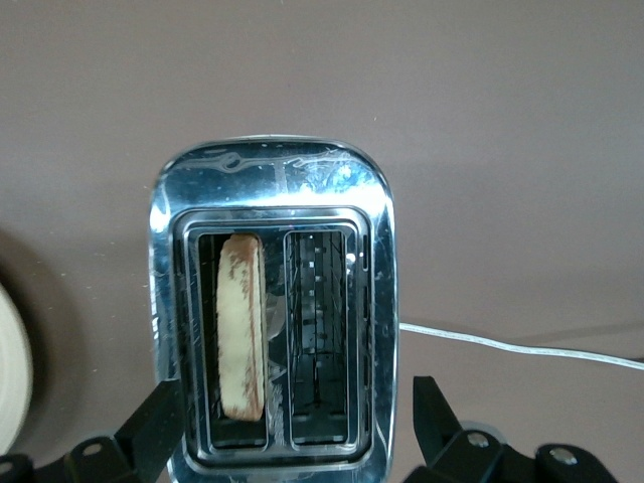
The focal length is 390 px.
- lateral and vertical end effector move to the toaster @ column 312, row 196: Right 0 inches; up 3 inches
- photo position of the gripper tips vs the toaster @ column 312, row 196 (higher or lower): Lower
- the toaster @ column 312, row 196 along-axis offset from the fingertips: 3 inches
